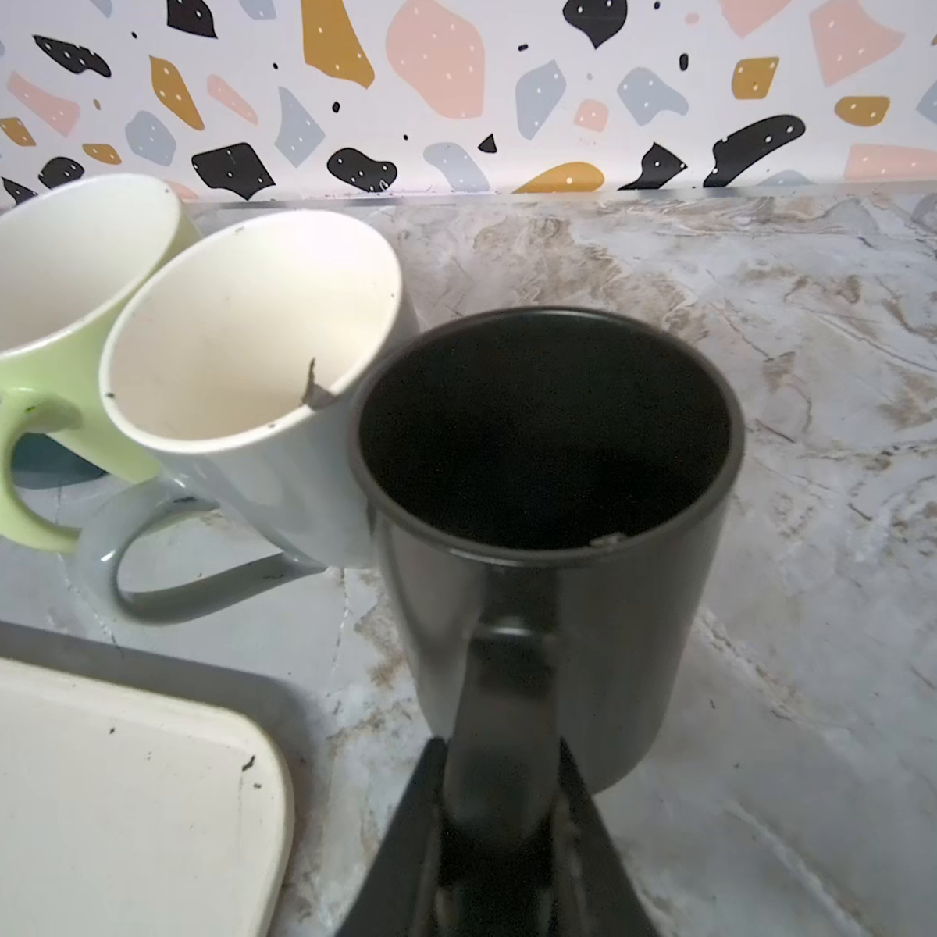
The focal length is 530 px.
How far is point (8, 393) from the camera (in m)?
0.150
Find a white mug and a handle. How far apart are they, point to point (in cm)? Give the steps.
White mug: pixel (244, 343), depth ≈ 17.1 cm
Handle: pixel (155, 502), depth ≈ 13.0 cm
Offset across the image ≈ 4.6 cm
Depth offset = 17.1 - 13.0 = 4.1 cm
Distance = sqrt(offset across the image^2 + depth offset^2) = sqrt(4.6^2 + 4.1^2) = 6.2 cm
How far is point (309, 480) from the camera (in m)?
0.133
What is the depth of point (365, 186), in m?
0.375
